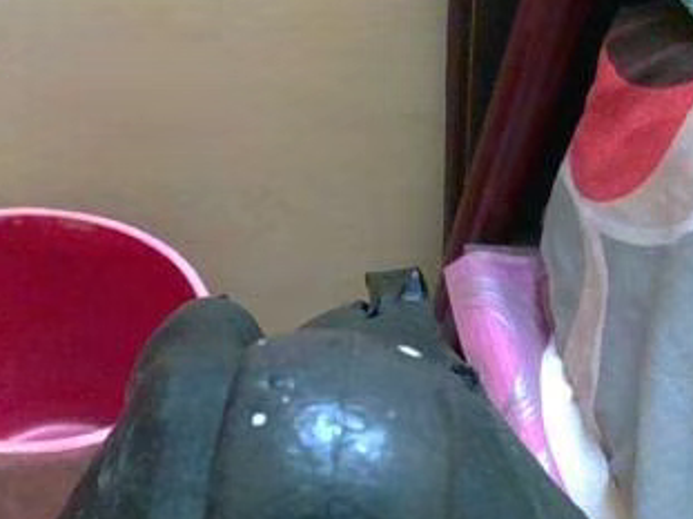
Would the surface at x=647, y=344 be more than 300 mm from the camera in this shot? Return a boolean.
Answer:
true
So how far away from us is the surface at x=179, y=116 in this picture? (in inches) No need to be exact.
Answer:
31 in
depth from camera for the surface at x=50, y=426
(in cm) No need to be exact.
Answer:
87 cm
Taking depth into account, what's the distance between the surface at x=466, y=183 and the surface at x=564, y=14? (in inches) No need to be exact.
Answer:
7 in
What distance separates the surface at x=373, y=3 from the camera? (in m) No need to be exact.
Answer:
0.73 m
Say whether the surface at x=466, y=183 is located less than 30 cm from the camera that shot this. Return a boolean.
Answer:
false
